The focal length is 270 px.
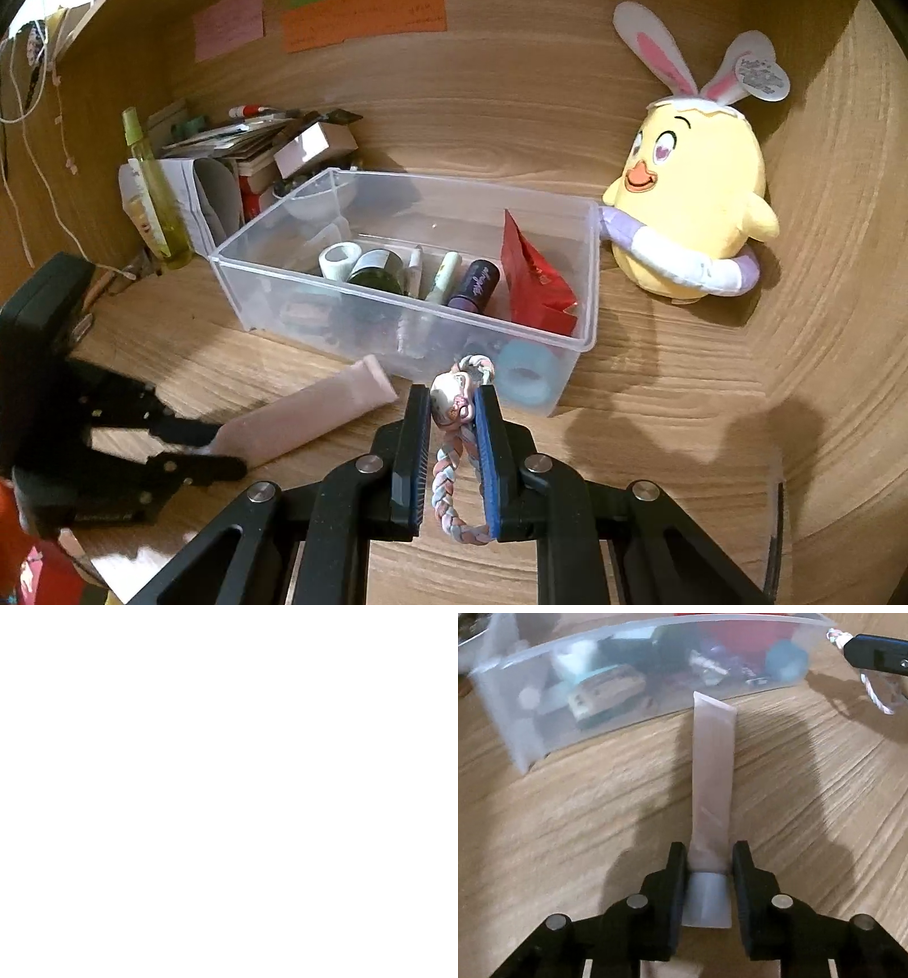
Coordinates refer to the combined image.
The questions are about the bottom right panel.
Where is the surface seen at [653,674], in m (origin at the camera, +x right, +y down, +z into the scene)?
(-0.019, -0.071, 0.148)

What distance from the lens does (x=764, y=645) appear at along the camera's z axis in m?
0.162

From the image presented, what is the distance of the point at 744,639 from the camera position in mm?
151

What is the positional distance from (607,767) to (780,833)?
0.109m

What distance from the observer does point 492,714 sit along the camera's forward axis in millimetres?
108

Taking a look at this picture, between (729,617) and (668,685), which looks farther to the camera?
(668,685)

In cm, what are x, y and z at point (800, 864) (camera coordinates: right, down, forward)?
(6.3, 3.9, 13.4)

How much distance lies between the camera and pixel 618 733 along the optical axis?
0.175 meters

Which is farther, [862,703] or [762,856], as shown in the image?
[862,703]

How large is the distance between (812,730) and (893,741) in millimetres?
102

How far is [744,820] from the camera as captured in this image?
14.7 centimetres

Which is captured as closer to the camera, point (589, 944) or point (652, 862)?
point (589, 944)

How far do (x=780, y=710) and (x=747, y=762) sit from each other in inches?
2.73

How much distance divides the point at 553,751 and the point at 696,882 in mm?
123

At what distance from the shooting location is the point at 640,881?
125 millimetres

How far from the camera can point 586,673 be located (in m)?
0.124

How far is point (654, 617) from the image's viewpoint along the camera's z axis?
0.254m

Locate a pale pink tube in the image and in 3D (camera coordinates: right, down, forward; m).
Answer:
[713,771], at (0.018, -0.014, 0.157)

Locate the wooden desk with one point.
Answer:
(535, 815)
